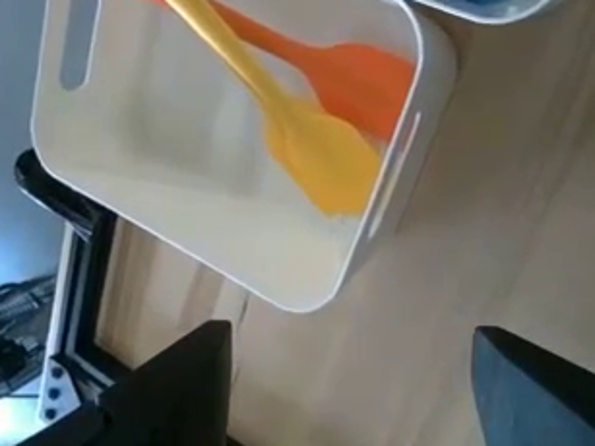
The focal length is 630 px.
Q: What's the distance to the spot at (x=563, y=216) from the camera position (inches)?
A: 11.7
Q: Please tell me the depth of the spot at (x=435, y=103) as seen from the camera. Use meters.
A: 0.287
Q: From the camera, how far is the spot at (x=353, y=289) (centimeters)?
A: 36.0
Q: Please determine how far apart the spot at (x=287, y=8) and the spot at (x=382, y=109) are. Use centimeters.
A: 8.6
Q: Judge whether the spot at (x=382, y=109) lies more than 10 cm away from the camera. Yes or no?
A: Yes.
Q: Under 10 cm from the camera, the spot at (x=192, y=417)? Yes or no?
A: Yes.
